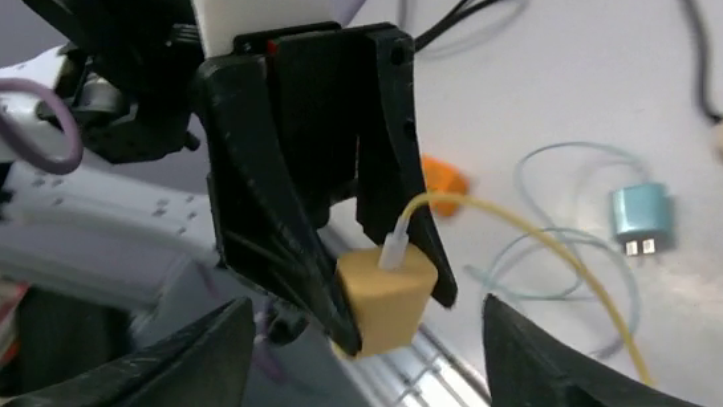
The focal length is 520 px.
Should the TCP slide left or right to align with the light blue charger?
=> right
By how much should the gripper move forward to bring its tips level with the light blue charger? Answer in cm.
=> 20.1
